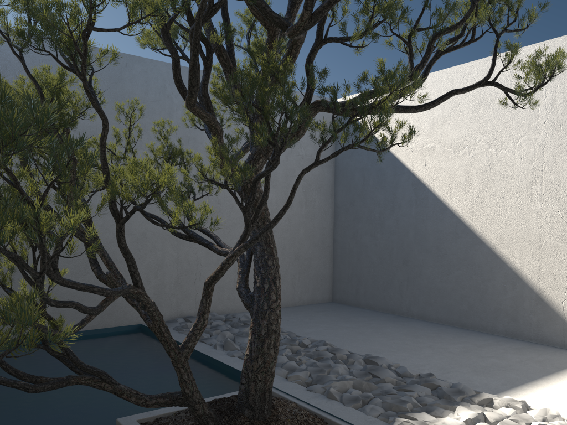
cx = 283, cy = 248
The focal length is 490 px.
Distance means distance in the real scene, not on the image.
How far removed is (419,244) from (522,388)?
8.21 feet

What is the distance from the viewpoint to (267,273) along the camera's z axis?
2.47 metres

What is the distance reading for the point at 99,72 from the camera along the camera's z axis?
476 cm

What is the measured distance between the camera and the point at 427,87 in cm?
543

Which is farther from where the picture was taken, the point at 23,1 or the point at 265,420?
the point at 265,420

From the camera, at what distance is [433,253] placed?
5.41m

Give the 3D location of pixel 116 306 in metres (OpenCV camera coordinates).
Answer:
(-1.70, 0.59, 4.97)

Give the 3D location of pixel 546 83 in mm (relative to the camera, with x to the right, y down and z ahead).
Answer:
(1087, -682, 2026)

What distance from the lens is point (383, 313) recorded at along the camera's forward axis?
5.93 meters

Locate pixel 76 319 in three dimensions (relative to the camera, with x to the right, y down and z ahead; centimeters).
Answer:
(-201, 69, 474)

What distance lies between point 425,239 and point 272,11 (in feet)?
13.8

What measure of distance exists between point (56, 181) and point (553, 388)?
3.38 m

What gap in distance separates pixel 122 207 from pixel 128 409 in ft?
6.21

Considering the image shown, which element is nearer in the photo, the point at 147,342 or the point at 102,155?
the point at 102,155

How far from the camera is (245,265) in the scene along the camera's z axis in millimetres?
2559

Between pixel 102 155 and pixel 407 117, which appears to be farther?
pixel 407 117

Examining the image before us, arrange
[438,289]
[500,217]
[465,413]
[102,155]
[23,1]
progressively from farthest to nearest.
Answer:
[438,289] > [500,217] > [465,413] > [23,1] > [102,155]

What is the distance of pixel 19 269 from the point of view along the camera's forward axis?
1.98 meters

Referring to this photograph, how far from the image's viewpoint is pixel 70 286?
4.58 feet

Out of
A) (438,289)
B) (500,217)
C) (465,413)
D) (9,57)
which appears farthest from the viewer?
(438,289)

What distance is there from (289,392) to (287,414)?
1.77 feet

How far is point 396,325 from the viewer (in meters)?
5.26

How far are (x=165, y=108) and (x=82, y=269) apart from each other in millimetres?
1881
